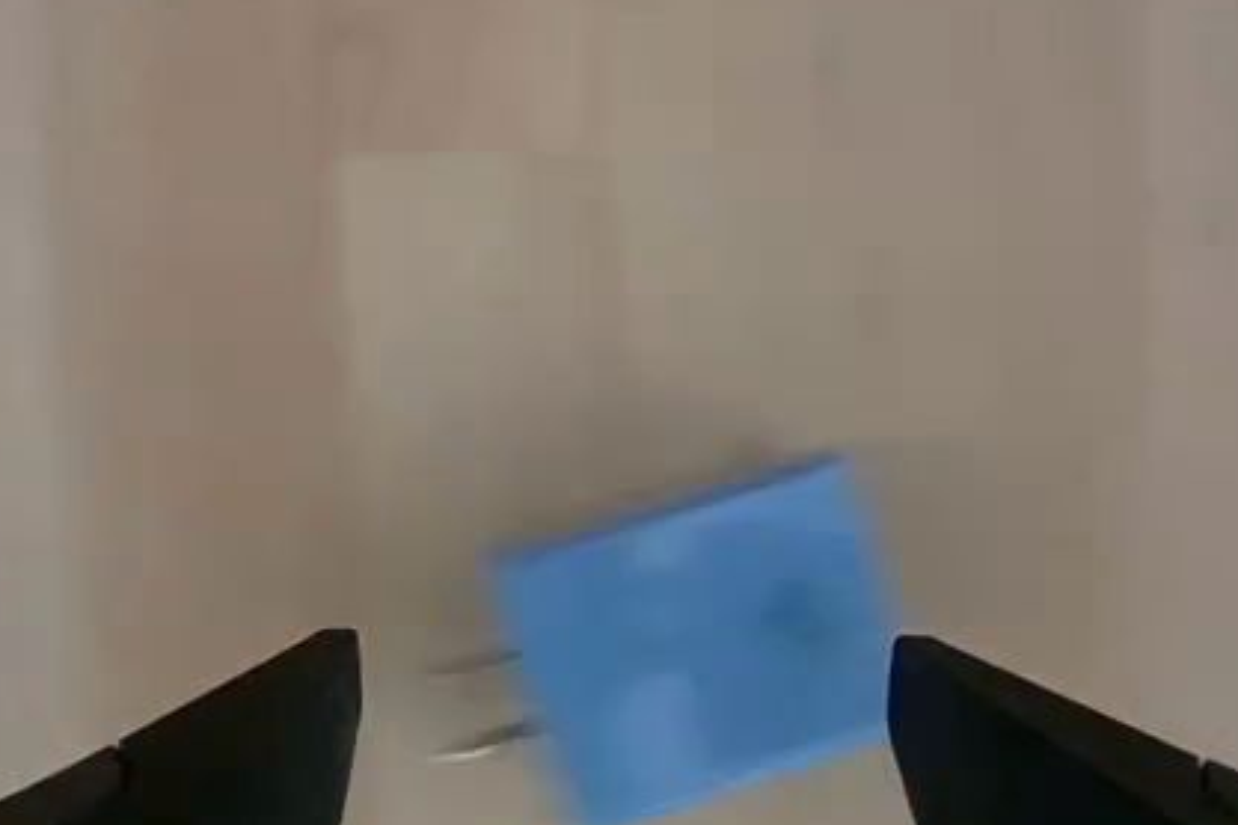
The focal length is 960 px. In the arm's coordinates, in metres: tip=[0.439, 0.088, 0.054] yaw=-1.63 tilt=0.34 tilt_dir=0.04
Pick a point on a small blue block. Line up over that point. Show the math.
Small blue block: at (696, 642)
Going straight down, the gripper lands at: (607, 629)
Error right in the image ~ 0.013 m
Error up in the image ~ -0.002 m
Image right, in the arm's axes = (cos(yaw), sin(yaw)) = (cos(-1.63), sin(-1.63)) = (-0.059, -0.998)
Image up, in the arm's axes = (-sin(yaw), cos(yaw)) = (0.998, -0.059)
Move = error right * image right + error up * image up = 0.013 * (-0.059, -0.998) + (-0.002) * (0.998, -0.059) = (-0.003, -0.013) m
Goal = tip + move = (0.439, 0.088) + (-0.003, -0.013) = (0.436, 0.075) m
Length of the move = sqrt((-0.003)**2 + (-0.013)**2) = 0.013 m
Lined up before moving (within 0.02 m)? 0.013 < 0.02, so yes
